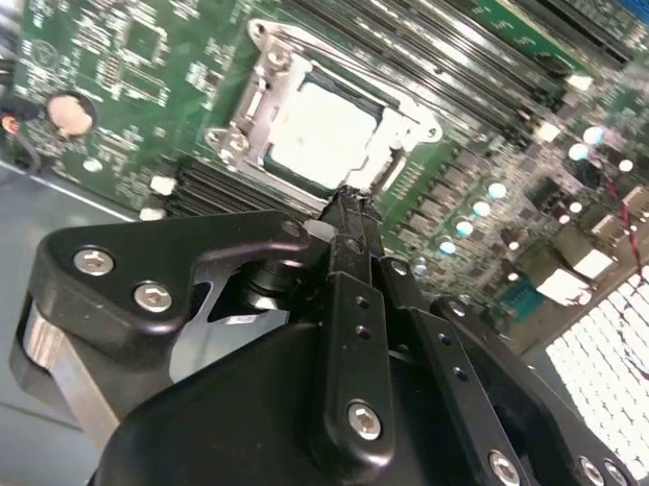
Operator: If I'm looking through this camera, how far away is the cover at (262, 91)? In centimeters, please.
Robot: Roughly 19.0 cm
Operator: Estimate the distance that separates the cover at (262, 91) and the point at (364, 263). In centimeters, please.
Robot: Roughly 11.3 cm
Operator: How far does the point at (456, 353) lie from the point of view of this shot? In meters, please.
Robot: Roughly 0.090 m
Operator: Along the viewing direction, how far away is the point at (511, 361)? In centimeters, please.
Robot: Roughly 10.3 cm
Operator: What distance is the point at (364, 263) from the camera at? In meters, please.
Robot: Roughly 0.115 m
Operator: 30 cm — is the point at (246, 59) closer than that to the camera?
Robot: Yes
